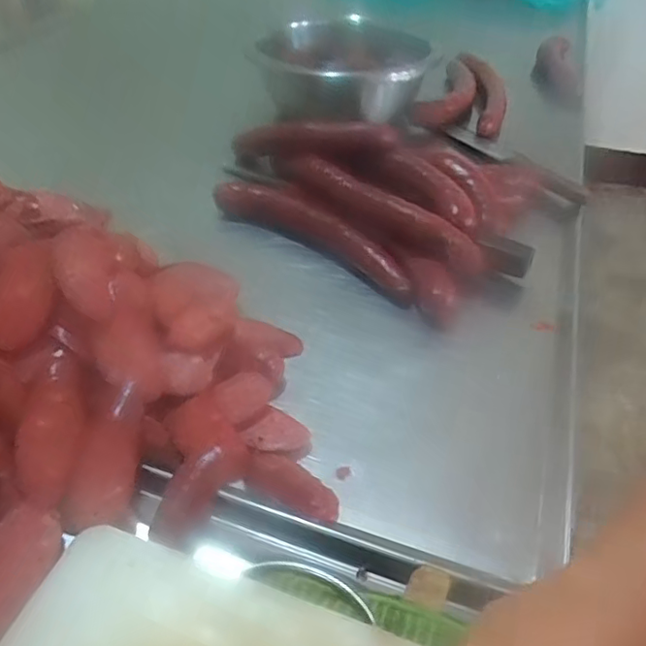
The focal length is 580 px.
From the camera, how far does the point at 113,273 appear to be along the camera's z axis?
47.0 centimetres

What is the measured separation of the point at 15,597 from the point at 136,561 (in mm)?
73

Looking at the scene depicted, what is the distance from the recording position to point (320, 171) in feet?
2.077

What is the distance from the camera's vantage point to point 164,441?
407 millimetres

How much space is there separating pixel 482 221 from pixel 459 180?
6.0 cm

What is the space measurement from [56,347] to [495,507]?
0.360 metres

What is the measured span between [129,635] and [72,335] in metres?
0.208

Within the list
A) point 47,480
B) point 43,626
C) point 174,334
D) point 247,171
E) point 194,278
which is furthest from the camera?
point 247,171

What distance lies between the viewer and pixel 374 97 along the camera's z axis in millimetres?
781

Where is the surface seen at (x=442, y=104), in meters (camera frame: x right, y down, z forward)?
(0.182, -0.333, 0.882)

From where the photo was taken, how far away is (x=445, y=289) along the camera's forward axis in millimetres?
547

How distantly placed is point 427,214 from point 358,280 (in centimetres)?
9.4

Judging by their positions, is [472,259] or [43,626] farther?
[472,259]

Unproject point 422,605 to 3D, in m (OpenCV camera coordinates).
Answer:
(0.061, 0.173, 0.354)

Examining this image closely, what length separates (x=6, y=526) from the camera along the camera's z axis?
0.366 metres

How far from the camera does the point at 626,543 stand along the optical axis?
278mm

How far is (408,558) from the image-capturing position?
14.54 inches

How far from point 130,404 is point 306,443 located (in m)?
0.130

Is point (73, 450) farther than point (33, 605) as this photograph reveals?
Yes

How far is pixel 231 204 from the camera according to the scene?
0.660 m

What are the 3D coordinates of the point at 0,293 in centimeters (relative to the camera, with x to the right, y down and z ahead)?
(-23.1, -2.1, 41.4)

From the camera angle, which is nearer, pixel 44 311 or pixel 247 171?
pixel 44 311

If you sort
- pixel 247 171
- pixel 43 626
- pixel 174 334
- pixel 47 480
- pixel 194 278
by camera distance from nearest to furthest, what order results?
pixel 43 626 < pixel 47 480 < pixel 174 334 < pixel 194 278 < pixel 247 171
